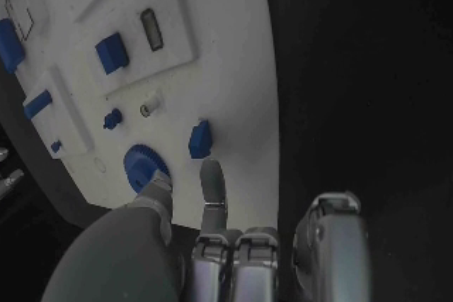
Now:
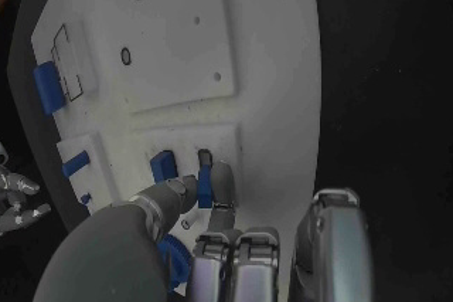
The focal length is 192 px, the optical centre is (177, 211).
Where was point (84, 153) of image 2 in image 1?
[45, 93]
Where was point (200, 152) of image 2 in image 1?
[142, 14]
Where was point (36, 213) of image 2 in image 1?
[9, 181]
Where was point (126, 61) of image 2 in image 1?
out of view
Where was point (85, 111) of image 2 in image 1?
[42, 49]
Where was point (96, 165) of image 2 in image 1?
[58, 99]
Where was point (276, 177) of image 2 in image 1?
[224, 9]
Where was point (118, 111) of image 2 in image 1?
[68, 27]
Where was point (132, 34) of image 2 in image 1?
out of view
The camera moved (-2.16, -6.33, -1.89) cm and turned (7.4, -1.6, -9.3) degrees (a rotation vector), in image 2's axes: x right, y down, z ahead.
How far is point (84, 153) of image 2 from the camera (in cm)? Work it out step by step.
Same point in image 1: (45, 93)
Lens distortion: too large to triangulate
Depth by eye ≈ 24.1 cm
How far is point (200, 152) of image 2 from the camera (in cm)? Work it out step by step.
Same point in image 1: (142, 14)
Lens distortion: too large to triangulate
Depth by eye ≈ 14.1 cm
